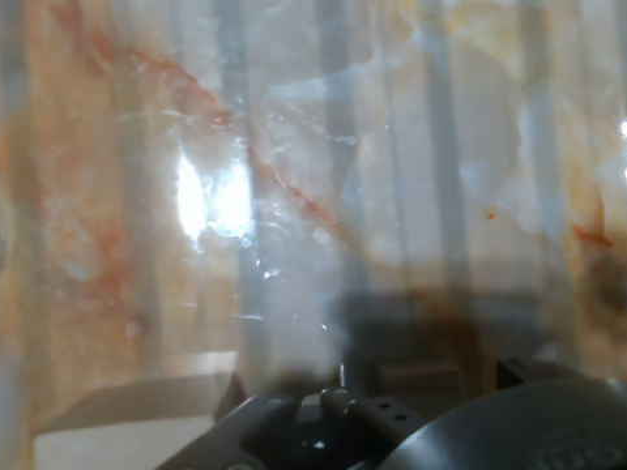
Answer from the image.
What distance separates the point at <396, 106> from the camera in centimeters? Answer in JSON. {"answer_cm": 26.0}
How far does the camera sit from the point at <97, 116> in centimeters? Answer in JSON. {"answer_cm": 25.4}
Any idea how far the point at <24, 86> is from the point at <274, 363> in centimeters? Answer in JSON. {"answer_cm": 15.7}
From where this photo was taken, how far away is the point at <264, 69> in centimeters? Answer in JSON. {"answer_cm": 25.8}
